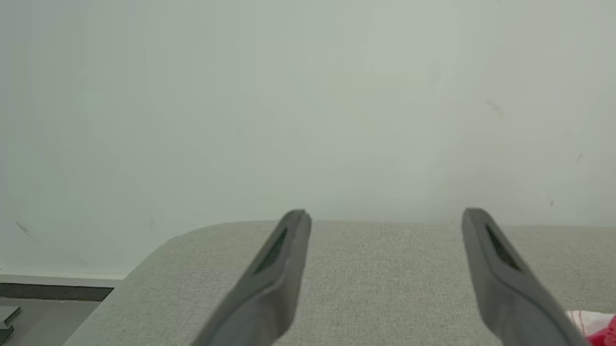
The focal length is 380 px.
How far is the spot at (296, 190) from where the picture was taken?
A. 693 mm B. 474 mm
A. 693 mm
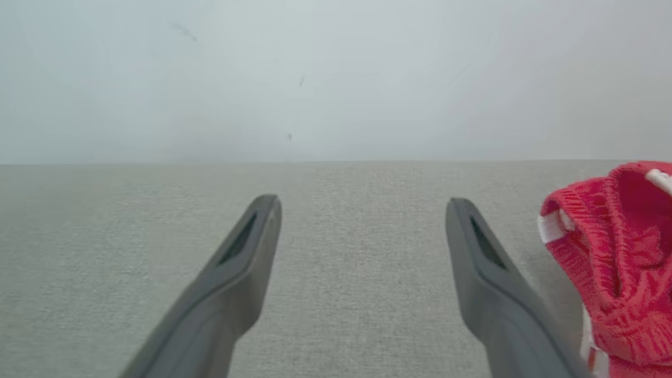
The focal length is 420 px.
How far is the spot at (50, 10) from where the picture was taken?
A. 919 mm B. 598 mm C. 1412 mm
B. 598 mm
